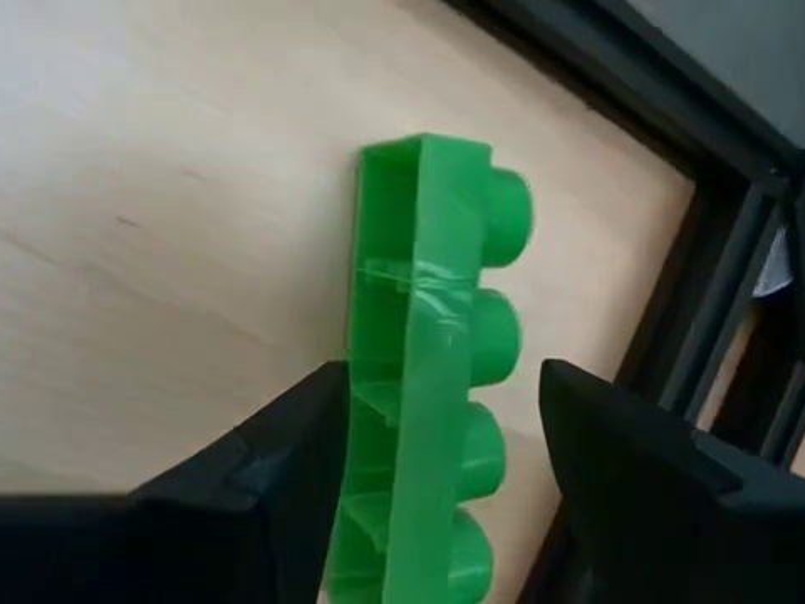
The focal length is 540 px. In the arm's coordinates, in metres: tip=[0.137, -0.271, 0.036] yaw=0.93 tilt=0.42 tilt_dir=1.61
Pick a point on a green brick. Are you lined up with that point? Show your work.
Green brick: at (428, 369)
Going straight down, the gripper lands at: (435, 387)
Offset right in the image ≈ -0.002 m
Offset up in the image ≈ 0.004 m
Image right, in the arm's axes = (cos(yaw), sin(yaw)) = (cos(0.93), sin(0.93)) = (0.598, 0.802)
Image up, in the arm's axes = (-sin(yaw), cos(yaw)) = (-0.802, 0.598)
Move = offset right · image right + offset up · image up = -0.002 · (0.598, 0.802) + 0.004 · (-0.802, 0.598) = (-0.004, 0.001) m
New position = tip + move = (0.137, -0.271) + (-0.004, 0.001) = (0.133, -0.270) m
Distance to move = √((-0.004)² + 0.001²) = 0.004 m
Lined up (within 0.02 m)? 0.004 < 0.02, so yes
